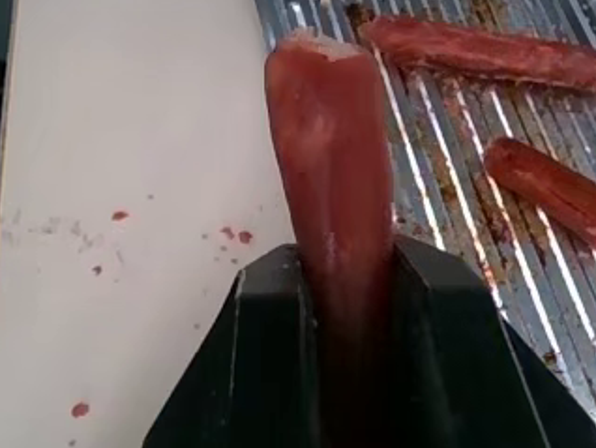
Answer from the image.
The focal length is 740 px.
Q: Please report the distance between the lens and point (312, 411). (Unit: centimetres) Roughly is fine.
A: Close to 6 cm.
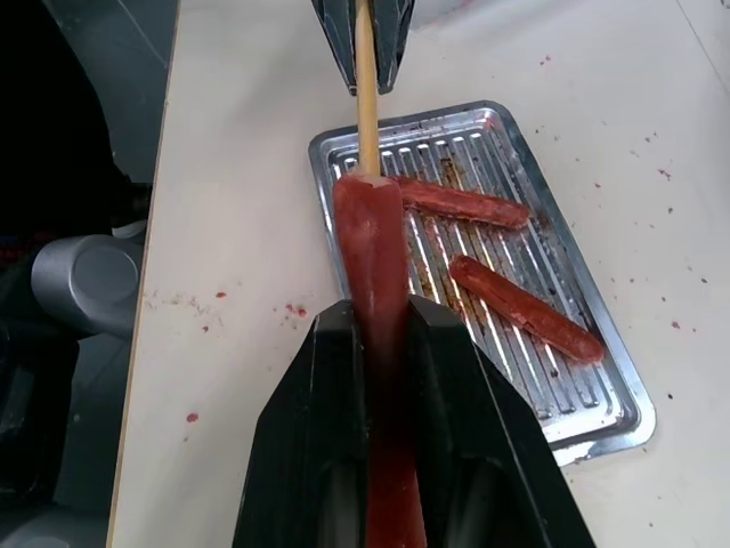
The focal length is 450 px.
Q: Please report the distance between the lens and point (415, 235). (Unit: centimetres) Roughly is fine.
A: Close to 27 cm.
